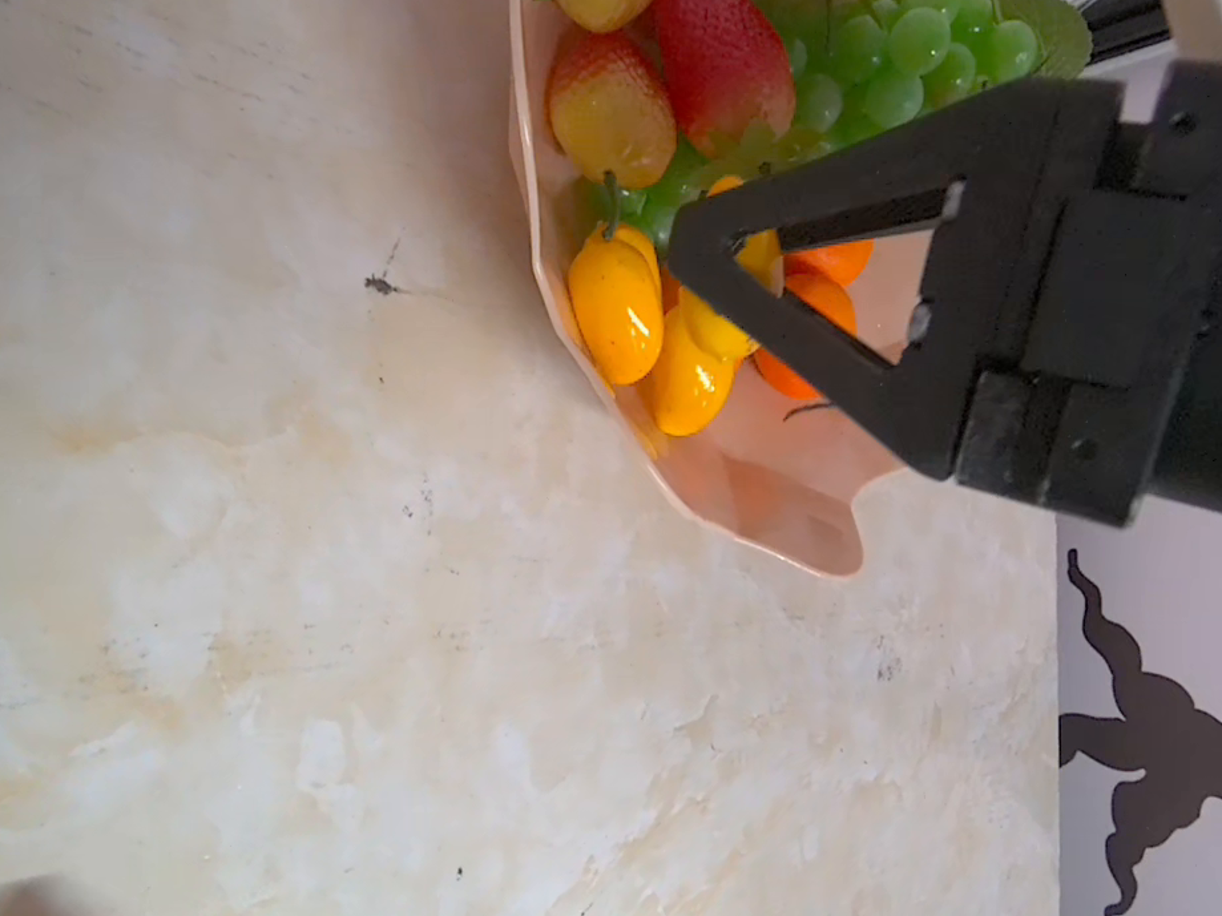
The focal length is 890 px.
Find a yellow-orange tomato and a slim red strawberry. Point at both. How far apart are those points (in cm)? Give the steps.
Yellow-orange tomato: at (617, 267), depth ≈ 24.7 cm
Slim red strawberry: at (725, 56), depth ≈ 25.8 cm
Offset in the image plane ≈ 6.8 cm
Depth offset = 25.8 - 24.7 = 1.1 cm
Total distance = √(offset in the image plane² + depth offset²) = √(6.8² + 1.1²) = 6.9 cm
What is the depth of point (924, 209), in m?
0.17
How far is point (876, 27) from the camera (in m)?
0.28
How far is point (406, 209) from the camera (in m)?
0.25
